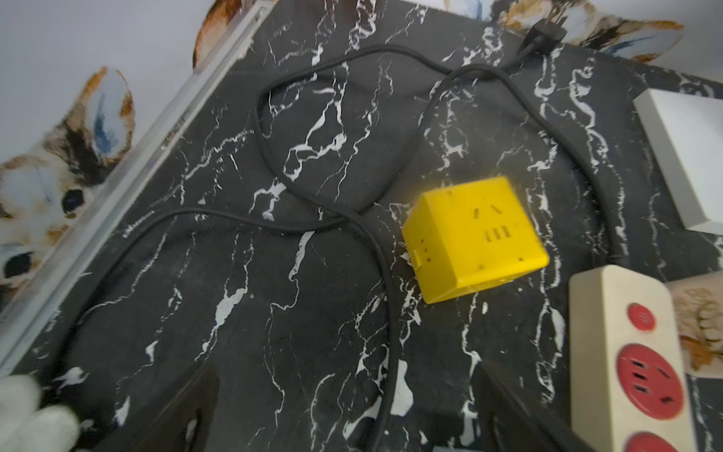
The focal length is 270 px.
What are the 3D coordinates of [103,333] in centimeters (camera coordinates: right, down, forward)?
(-17.9, 7.0, 17.5)

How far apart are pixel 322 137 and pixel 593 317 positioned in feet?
0.808

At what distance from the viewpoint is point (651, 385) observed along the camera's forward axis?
0.165m

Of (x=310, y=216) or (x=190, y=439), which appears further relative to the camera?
(x=310, y=216)

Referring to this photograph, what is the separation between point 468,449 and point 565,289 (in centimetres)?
13.3

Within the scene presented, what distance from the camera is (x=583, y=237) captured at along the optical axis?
238 millimetres

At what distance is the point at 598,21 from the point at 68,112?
0.581 meters

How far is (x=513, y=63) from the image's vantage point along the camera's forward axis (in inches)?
12.31

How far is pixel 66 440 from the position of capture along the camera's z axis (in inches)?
5.36

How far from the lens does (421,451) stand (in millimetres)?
167

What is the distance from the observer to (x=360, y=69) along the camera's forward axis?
11.71 inches

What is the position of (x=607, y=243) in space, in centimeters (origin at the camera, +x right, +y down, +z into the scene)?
(20.4, 1.4, 23.8)

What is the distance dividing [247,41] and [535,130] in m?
0.329

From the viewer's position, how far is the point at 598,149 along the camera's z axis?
27.9 centimetres

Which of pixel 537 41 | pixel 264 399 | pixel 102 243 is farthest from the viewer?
pixel 537 41

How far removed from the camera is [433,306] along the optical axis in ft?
0.665

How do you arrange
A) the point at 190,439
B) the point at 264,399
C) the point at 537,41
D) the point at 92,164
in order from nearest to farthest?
the point at 190,439
the point at 264,399
the point at 92,164
the point at 537,41

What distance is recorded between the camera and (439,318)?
0.200 metres

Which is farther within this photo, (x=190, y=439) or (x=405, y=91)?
(x=405, y=91)

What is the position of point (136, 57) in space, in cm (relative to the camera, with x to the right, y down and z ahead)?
(-23.3, -16.3, 26.1)

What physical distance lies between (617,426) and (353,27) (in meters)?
0.402

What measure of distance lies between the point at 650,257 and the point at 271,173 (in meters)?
0.324

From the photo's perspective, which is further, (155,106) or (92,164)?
(155,106)
